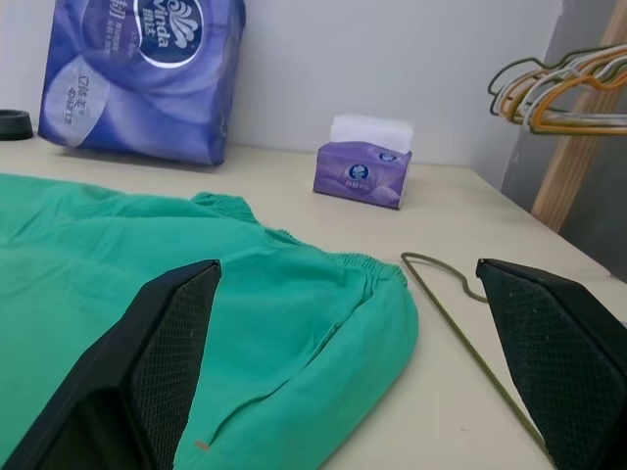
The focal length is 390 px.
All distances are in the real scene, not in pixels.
Determine the distance from the point at <78, 16> to the point at <350, 147>. No need to be exact. 41 centimetres
Determine the distance from the point at <245, 57> to the point at <397, 145>. No need to be exact. 30 centimetres
Determine the distance from the point at <98, 104> to the point at <216, 24>. No need to be exact. 19 centimetres
Which one is more in the foreground, the point at <98, 104> or the point at <50, 182>? The point at <50, 182>
What distance is the point at <245, 57> from the camera at? No need to be exact. 64 centimetres
I'd like the distance from the camera to the point at <350, 147>. No need to be exact. 51 centimetres
Tell me how far into the scene the point at <216, 24> sits, measured from the camera. No need to be exact. 53 centimetres
